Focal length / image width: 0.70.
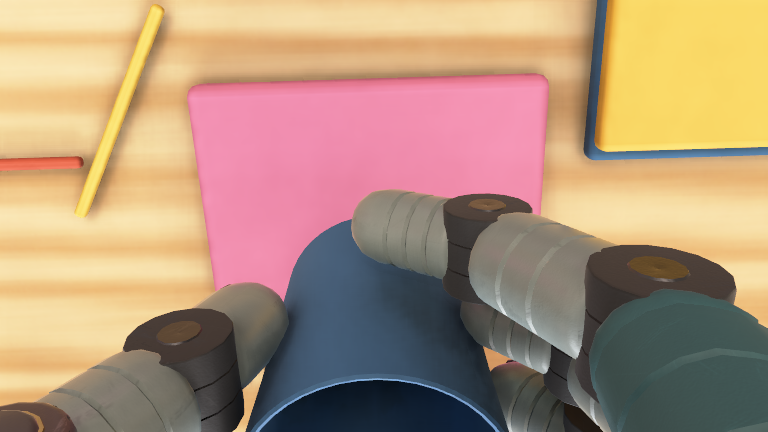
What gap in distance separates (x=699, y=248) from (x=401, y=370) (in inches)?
13.91

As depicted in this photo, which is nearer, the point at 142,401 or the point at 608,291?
the point at 608,291

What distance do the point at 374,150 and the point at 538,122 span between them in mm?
110

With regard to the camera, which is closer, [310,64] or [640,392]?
[640,392]

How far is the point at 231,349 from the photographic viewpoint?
16.1cm

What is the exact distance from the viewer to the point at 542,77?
0.351 metres

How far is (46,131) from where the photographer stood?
0.379m

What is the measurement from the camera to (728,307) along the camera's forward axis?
0.321ft

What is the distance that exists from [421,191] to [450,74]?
82 mm

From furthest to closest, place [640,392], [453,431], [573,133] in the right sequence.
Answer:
[573,133]
[453,431]
[640,392]

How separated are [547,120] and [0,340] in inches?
18.03

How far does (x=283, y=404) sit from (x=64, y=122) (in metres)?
0.323

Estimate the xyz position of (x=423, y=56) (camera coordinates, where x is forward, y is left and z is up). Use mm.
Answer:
(364, -27, 108)

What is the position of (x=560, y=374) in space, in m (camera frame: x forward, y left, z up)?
(0.168, -0.055, -0.049)

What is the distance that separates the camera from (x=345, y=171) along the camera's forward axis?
0.367 metres

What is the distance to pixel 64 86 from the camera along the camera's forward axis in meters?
0.369

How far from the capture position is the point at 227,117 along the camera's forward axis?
0.354 m

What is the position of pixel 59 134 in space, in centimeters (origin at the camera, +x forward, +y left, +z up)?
(37.9, 22.8, 5.7)

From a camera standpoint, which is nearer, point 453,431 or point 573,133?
point 453,431

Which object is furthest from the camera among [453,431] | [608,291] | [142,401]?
[453,431]

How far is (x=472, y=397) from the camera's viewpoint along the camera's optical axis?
0.151 metres

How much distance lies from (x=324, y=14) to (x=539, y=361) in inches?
10.65

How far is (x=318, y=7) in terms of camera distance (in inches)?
13.91
